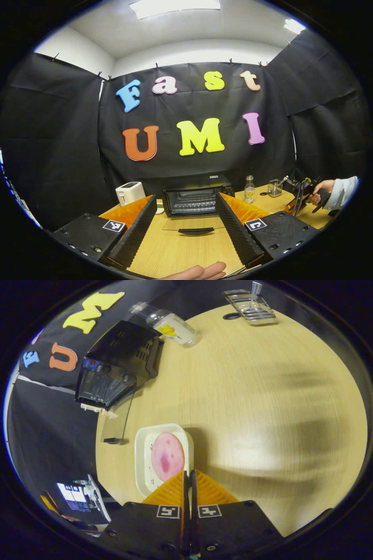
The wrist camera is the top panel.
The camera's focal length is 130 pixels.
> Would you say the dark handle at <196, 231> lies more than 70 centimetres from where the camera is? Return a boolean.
false
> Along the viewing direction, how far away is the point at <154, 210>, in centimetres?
12.4 centimetres
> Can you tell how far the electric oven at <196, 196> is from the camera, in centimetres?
66.4 centimetres
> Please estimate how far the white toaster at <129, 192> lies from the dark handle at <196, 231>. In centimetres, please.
44.1 centimetres
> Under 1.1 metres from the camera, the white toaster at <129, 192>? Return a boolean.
true
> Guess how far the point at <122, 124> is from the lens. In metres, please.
0.929 metres
